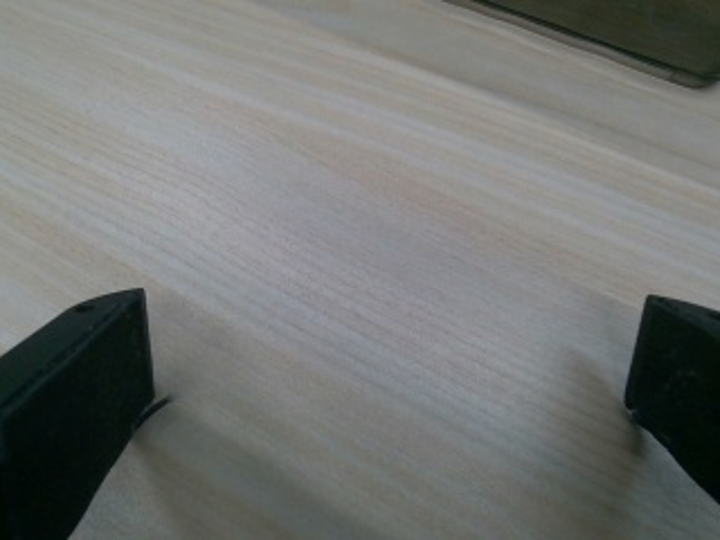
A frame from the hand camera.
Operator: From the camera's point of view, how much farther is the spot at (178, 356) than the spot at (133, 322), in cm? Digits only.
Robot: 2.5
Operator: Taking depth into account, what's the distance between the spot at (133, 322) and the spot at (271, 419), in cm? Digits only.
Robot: 3.4
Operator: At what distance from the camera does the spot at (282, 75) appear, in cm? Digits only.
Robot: 13.7
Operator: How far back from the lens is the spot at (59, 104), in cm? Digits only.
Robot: 12.9
